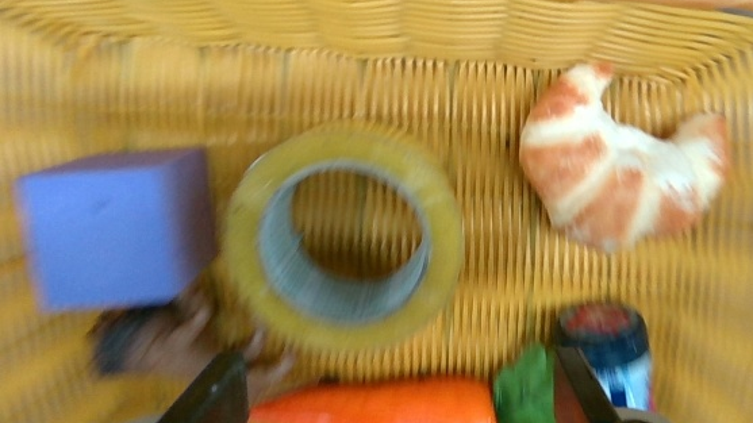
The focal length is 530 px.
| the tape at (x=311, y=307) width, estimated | 11 centimeters. |
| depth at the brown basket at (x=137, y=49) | 27 centimeters. |
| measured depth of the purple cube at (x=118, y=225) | 23 centimeters. |
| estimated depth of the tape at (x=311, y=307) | 26 centimeters. |
